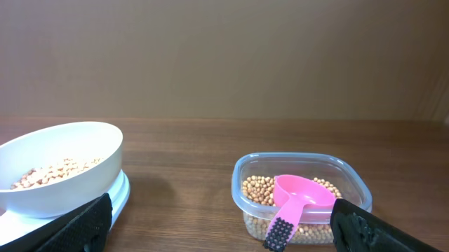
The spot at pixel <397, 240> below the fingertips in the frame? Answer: yes
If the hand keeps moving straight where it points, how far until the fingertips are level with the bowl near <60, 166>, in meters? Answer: approx. 0.204 m
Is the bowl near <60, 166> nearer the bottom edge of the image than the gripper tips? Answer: no
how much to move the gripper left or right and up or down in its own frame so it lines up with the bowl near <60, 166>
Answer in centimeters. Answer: 24.0 cm to the left / 12.3 cm down
